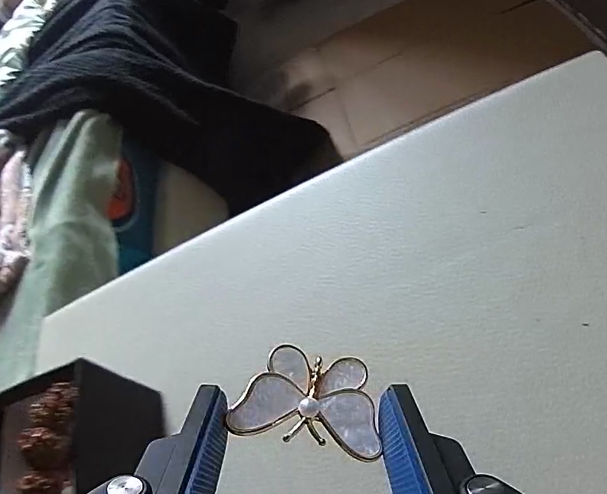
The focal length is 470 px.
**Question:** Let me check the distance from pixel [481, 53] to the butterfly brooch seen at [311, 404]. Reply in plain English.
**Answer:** As the crow flies, pixel [481, 53] to the butterfly brooch seen at [311, 404] is 0.922 metres.

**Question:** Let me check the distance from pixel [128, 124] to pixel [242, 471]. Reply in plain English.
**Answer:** As the crow flies, pixel [128, 124] to pixel [242, 471] is 0.559 metres.

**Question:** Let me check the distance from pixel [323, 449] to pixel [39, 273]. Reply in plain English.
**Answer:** As the crow flies, pixel [323, 449] to pixel [39, 273] is 0.360 metres.

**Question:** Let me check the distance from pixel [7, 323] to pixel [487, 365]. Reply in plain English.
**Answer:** As the crow flies, pixel [7, 323] to pixel [487, 365] is 0.424 metres.

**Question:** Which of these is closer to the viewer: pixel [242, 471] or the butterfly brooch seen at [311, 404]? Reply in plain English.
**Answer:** Between pixel [242, 471] and the butterfly brooch seen at [311, 404], the one more in the foreground is the butterfly brooch seen at [311, 404].

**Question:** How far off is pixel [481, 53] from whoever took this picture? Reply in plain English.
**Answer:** The distance between the lens and pixel [481, 53] is 0.871 metres.

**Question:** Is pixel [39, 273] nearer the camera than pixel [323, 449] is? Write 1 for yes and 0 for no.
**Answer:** 0

